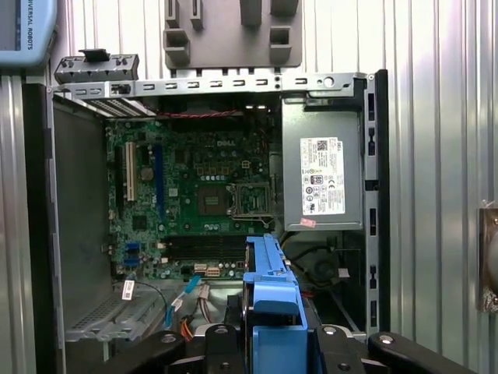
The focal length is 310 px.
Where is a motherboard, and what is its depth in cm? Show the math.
Location: (189, 179)
Edges: (109, 201), (271, 197)
Size in pixels = √((271 − 109)² + (201 − 197)²) = 162 px
Physical size ≈ 24.4 cm
Distance = focal length × physical size ÷ size in pixels = 310 × 24.4 ÷ 162 = 46.7 cm
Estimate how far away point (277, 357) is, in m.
0.112
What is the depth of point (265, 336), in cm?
11.3
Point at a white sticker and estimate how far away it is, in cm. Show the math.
Location: (322, 153)
Edges: (321, 138), (324, 214)
Size in pixels = √((324 − 321)² + (214 − 138)²) = 76 px
Physical size ≈ 7.7 cm
Distance = focal length × physical size ÷ size in pixels = 310 × 7.7 ÷ 76 = 31.4 cm
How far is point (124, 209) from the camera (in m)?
0.462
